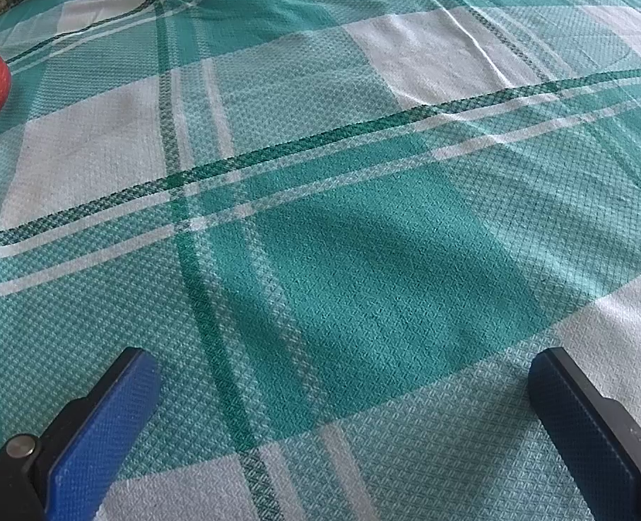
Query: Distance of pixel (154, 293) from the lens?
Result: 12.7 cm.
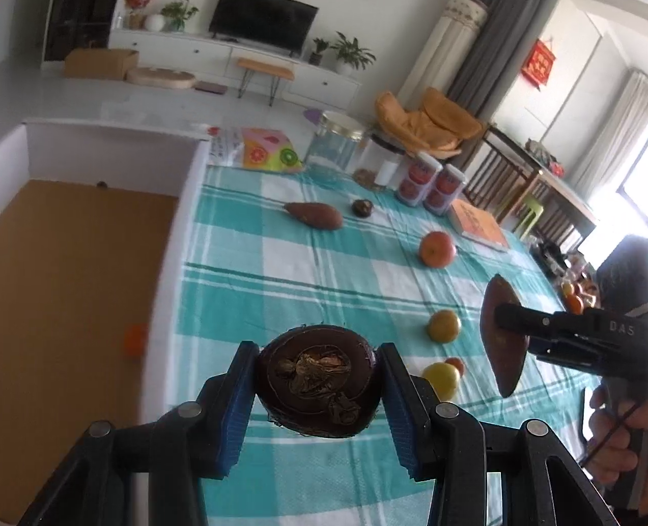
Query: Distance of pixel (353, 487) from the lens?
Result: 24.4 cm.
